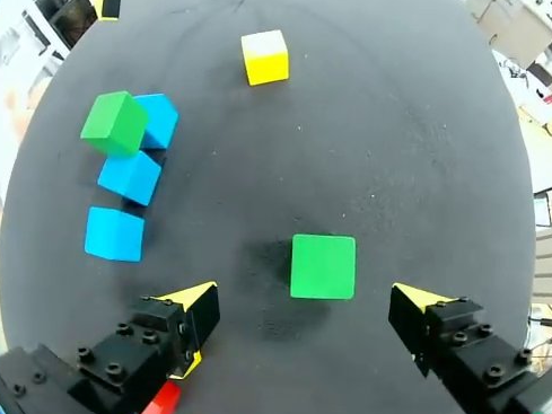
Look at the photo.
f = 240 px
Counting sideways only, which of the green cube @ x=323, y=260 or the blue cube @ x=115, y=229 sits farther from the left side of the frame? the green cube
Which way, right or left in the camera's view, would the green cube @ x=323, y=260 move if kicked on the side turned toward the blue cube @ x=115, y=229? right
